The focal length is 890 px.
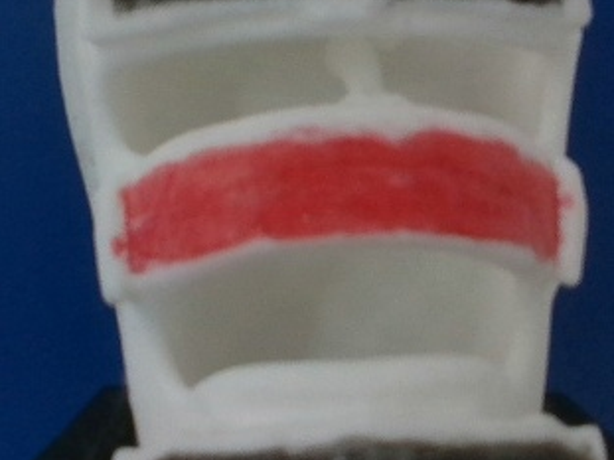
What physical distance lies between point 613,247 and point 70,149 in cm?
7.1

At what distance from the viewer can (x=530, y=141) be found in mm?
88

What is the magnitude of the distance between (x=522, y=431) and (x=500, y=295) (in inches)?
0.51

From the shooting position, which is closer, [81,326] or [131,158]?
[131,158]

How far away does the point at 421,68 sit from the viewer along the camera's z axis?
8.5cm

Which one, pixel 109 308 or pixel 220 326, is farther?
pixel 109 308

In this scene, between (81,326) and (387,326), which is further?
(81,326)

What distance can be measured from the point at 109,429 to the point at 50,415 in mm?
25

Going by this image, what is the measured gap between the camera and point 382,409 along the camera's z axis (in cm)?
7.9

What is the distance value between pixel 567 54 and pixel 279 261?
4.8 centimetres

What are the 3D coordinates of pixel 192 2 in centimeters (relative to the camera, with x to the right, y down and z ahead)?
(-1.0, -2.0, 8.0)

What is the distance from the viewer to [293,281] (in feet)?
0.267

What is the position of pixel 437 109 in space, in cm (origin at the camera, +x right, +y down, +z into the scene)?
(1.2, -1.1, 8.2)

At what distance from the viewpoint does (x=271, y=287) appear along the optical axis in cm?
8.1

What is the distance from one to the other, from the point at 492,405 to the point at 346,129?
29 mm

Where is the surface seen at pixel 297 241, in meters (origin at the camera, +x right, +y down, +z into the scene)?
(-0.001, 0.001, 0.078)

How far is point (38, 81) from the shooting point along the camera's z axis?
0.362 ft

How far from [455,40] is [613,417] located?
6.5 cm

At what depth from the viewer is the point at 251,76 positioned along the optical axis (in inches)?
3.33

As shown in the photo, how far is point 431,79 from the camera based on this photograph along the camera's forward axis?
3.35 inches

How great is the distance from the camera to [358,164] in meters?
0.079
